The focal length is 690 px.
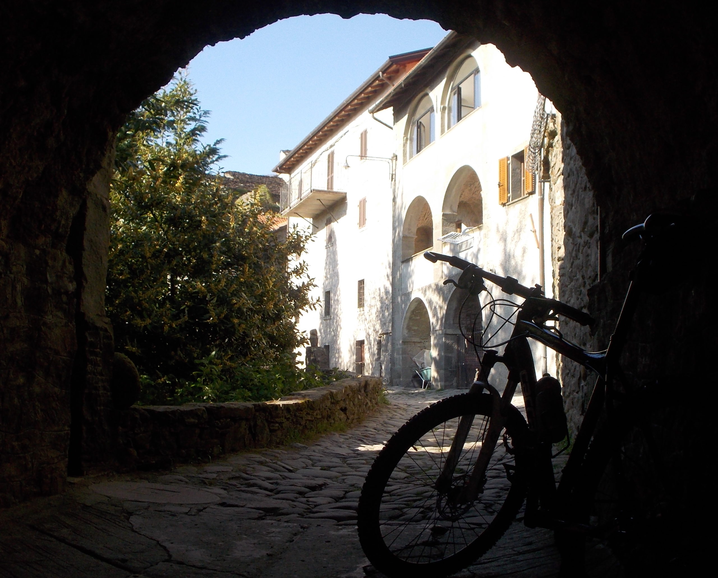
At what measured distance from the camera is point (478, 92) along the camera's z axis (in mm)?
17281

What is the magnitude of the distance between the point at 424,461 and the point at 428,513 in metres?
0.20

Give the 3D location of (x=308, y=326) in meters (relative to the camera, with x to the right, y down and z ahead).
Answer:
(-2.22, 1.67, 30.52)

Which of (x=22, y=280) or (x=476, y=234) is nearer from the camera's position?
(x=22, y=280)

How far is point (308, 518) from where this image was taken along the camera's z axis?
4070mm

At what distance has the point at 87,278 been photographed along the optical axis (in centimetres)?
461

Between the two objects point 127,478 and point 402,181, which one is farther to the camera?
point 402,181

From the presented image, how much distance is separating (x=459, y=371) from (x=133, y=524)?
15.8 m

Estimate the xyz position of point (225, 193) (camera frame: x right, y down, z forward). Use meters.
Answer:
(-1.84, -1.31, 9.48)

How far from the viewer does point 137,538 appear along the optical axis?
3.39 metres

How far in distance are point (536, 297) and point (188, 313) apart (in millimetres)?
6360

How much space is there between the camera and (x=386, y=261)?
22.4 m

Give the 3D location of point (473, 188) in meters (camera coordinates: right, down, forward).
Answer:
(3.14, -2.76, 18.91)

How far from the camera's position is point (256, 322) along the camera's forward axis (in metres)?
8.98

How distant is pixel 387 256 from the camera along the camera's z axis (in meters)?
22.4

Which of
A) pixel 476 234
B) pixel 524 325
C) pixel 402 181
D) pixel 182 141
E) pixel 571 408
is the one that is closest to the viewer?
pixel 524 325

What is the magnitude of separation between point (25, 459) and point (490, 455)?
263 cm

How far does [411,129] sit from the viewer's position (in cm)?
2148

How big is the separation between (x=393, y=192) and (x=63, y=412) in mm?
18613

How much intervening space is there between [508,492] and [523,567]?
11.3 inches

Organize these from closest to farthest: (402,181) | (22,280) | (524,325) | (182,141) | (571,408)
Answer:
(524,325)
(22,280)
(571,408)
(182,141)
(402,181)

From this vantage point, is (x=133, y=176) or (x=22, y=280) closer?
(x=22, y=280)

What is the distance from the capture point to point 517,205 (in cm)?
1534
